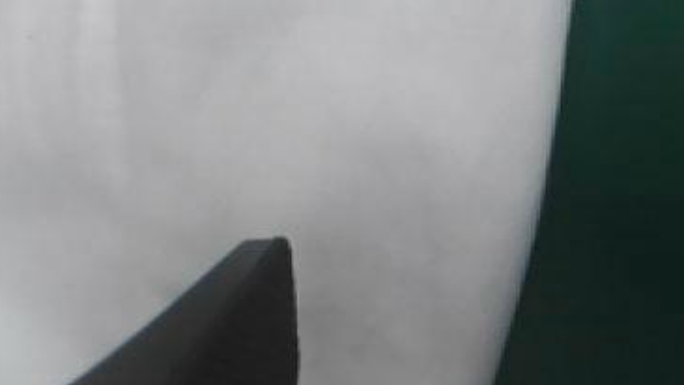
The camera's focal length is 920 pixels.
Would the gripper have to move left or right to meet the shirt at (221, 30)? Reply in plain English.

Hmm, left.

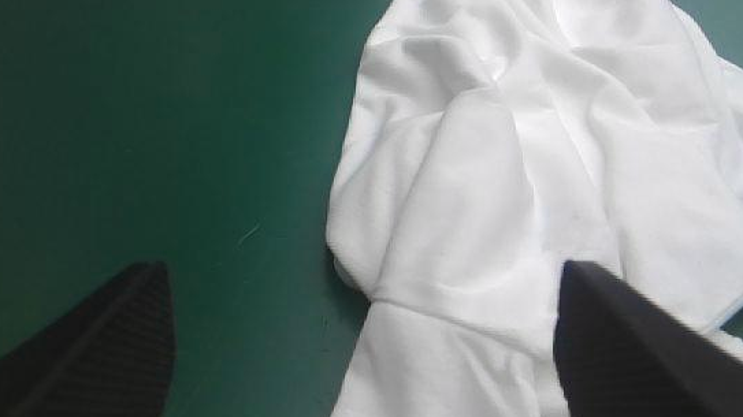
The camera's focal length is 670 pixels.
Would the gripper have to move left or right to meet the T-shirt at (531, 149)? Reply in plain English.

Hmm, right.

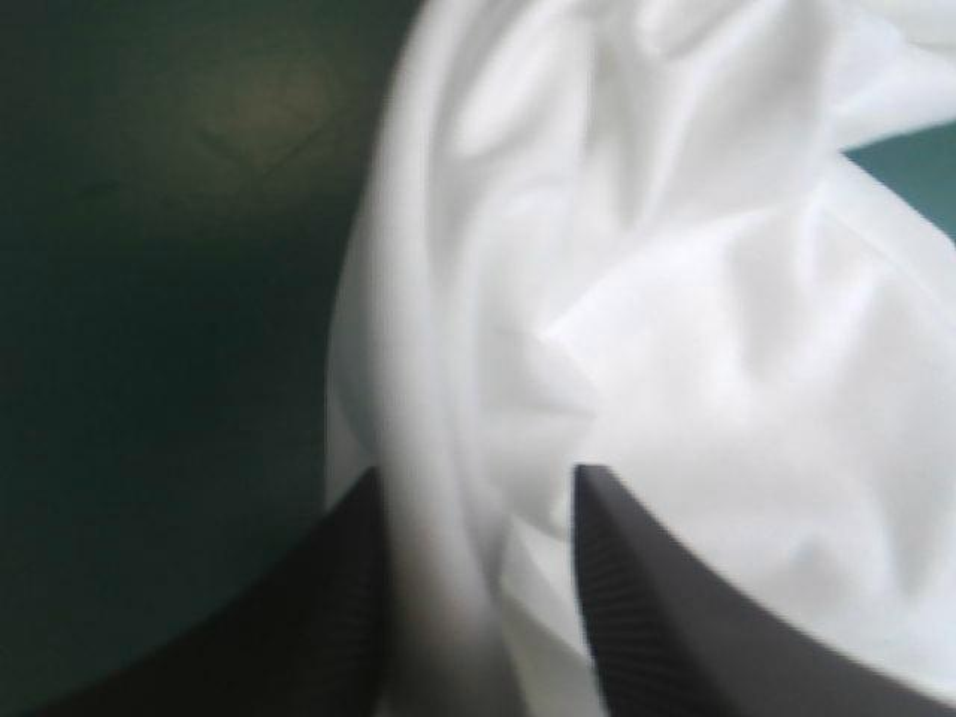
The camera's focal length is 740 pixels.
Would the gripper have to move left or right to meet the T-shirt at (672, 299)? Reply in plain English.

Hmm, right.

